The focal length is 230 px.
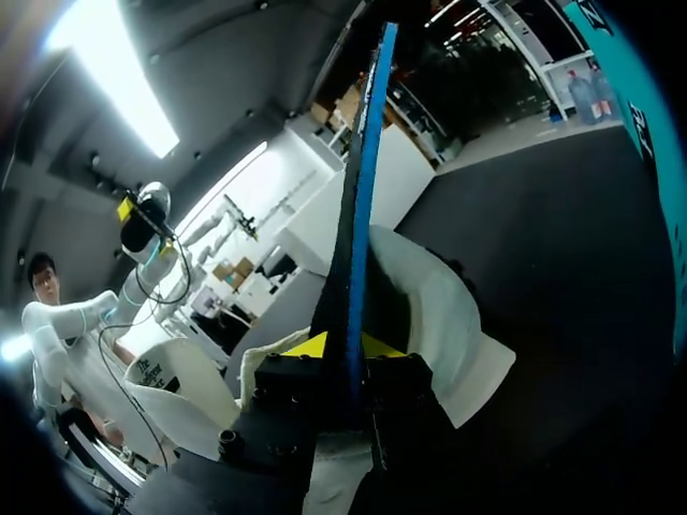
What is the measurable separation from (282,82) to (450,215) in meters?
5.002

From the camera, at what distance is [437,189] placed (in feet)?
1.288

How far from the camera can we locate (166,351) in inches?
3.37

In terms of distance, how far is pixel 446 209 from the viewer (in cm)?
31.5

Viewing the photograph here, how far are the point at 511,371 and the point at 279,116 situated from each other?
5.758 m

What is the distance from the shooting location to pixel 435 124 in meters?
2.830

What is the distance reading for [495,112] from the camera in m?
2.557

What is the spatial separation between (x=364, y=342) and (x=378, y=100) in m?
0.106

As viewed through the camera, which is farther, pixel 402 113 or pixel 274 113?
pixel 274 113

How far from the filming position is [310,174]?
4.191 m

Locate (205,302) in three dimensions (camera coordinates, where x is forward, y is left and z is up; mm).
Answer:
(3929, 2841, -990)

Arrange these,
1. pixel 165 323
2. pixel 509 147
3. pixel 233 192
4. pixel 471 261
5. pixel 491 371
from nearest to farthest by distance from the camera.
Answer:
pixel 491 371 < pixel 471 261 < pixel 165 323 < pixel 509 147 < pixel 233 192

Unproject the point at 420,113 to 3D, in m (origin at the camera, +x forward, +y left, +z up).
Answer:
(2.765, -1.103, 2.066)

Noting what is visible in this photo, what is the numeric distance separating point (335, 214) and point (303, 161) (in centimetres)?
501.1

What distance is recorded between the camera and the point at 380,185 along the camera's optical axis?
387 mm

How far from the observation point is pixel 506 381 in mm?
97

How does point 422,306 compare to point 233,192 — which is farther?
point 233,192

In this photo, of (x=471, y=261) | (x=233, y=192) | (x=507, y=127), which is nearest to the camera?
(x=471, y=261)

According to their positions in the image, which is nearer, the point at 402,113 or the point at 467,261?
the point at 467,261

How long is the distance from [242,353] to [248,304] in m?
3.178

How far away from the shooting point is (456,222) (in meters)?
0.269

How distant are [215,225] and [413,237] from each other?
1538 millimetres

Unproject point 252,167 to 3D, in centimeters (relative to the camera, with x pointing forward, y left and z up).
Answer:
(449.1, 204.5, 188.9)
